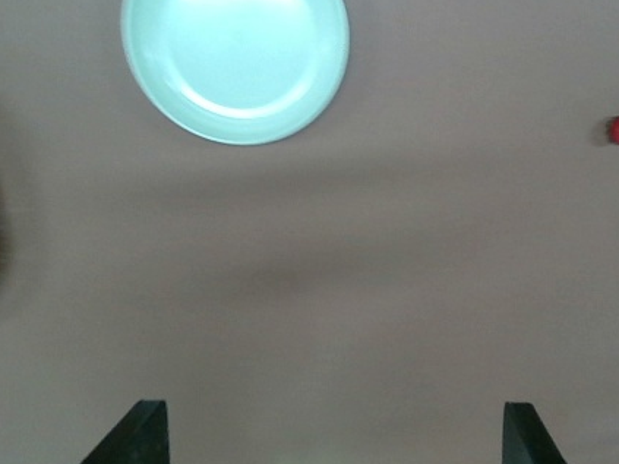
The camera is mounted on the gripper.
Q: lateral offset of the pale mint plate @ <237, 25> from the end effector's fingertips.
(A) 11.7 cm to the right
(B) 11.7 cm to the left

B

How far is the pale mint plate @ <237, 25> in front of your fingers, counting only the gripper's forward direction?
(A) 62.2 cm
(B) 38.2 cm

B

